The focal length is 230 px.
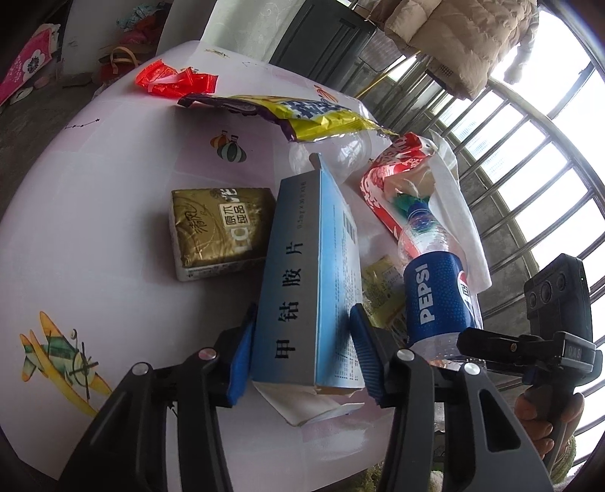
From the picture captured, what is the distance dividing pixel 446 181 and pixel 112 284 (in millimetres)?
295

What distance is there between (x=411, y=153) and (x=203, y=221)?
0.23 m

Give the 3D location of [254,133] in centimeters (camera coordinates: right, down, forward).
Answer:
(-5.7, -14.4, 24.5)

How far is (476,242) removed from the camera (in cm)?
17.7

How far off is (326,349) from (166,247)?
0.381ft

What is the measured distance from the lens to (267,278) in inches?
4.49

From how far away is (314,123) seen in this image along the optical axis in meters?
0.14

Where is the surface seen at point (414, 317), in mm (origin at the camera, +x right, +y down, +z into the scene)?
(76, 43, 141)

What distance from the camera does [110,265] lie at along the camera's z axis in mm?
106

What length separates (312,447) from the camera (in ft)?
0.36

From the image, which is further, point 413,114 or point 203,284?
point 413,114

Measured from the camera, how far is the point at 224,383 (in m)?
0.07

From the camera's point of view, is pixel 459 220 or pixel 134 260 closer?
pixel 134 260

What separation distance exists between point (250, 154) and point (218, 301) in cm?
15.7

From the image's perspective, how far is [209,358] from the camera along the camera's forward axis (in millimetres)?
72

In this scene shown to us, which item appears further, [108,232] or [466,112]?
[466,112]

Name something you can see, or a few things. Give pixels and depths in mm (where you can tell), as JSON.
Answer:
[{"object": "pink table", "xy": [113, 159], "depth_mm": 135}, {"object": "red wrapper", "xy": [174, 79], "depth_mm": 197}, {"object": "red-printed bag", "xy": [389, 177], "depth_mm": 248}, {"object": "yellow snack bag", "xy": [302, 113], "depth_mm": 138}, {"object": "gold tissue pack", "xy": [219, 231], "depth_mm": 127}, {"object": "railing", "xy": [529, 159]}]

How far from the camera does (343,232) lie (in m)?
0.15
